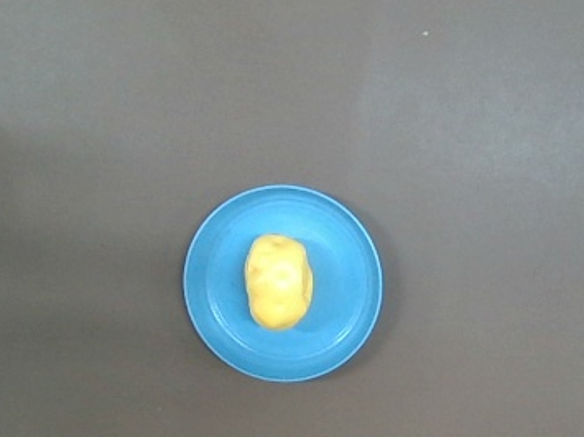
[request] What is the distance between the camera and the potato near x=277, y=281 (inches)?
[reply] It's roughly 23.9 in from the lens.
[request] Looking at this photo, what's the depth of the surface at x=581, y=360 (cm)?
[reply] 61.8 cm.
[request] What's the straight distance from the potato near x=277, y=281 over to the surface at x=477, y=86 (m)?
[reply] I get 0.274 m.
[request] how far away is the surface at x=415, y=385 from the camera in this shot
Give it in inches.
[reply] 25.5 in, roughly.
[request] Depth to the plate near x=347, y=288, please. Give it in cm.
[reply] Approximately 64.3 cm.
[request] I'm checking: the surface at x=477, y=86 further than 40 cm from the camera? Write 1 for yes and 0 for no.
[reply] 1
